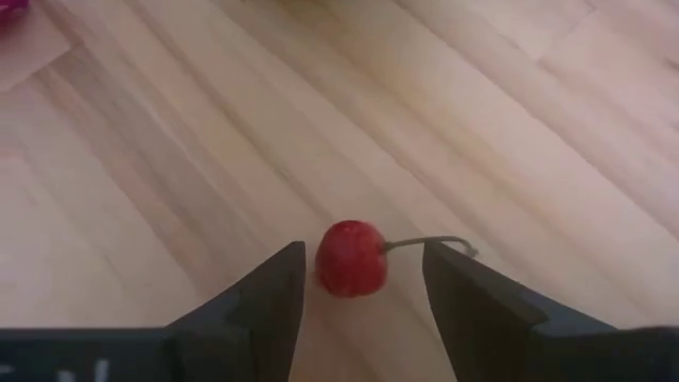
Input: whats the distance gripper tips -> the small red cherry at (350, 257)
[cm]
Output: 0.7 cm
